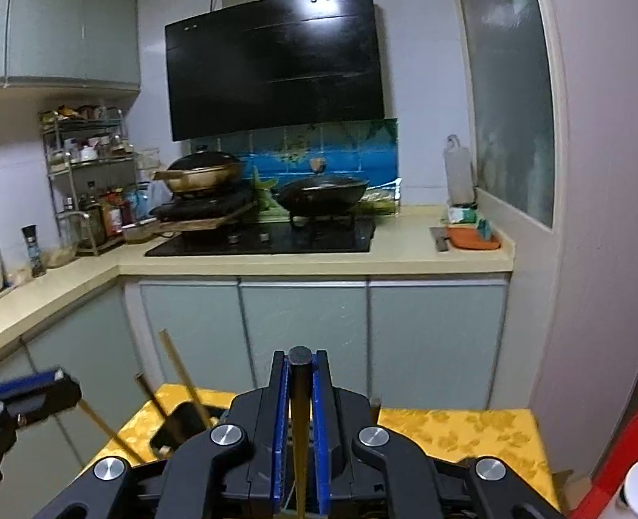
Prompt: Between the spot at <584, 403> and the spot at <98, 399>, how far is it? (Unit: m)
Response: Just about 1.362 metres.

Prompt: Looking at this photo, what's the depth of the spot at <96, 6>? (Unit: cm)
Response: About 108.1 centimetres from the camera.

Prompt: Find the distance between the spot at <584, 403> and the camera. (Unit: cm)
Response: I'd estimate 67.4 centimetres.

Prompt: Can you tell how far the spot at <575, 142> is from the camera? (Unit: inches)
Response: 21.0 inches or so.

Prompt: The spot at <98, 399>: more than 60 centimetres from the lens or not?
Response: Yep.

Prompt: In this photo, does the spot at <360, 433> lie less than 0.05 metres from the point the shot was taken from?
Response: Nope.

